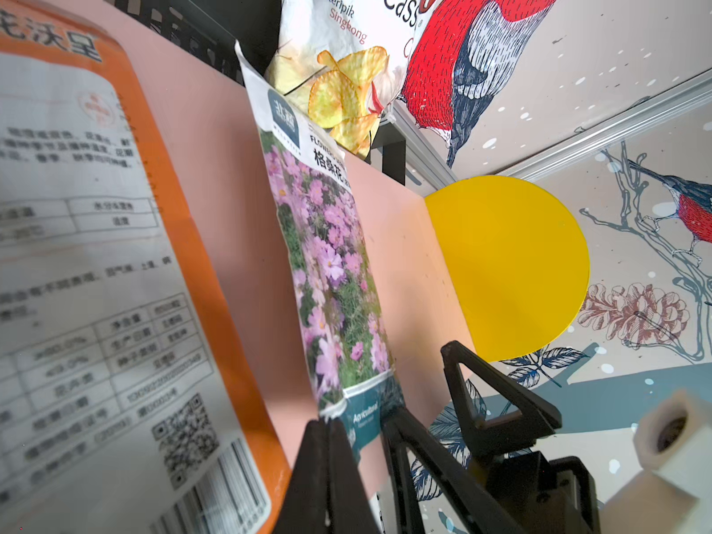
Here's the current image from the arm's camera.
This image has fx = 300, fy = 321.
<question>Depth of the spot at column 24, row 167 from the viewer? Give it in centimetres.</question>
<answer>~6.0 centimetres</answer>
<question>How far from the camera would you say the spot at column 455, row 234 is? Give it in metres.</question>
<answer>~0.381 metres</answer>
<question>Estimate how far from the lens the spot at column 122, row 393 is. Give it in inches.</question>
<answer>~2.5 inches</answer>
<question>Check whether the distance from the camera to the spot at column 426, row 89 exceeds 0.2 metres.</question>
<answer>Yes</answer>
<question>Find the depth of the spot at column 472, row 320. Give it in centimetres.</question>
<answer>~36.9 centimetres</answer>
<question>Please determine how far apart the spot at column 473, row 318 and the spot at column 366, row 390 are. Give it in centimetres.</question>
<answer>~25.3 centimetres</answer>
